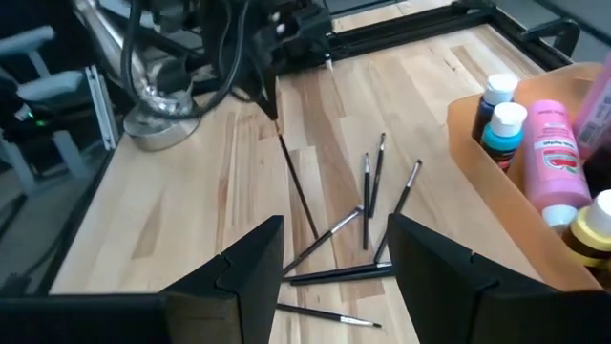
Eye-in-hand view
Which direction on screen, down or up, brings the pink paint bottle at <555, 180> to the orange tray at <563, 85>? up
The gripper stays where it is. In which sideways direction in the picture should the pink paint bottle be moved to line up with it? left
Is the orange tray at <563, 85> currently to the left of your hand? no
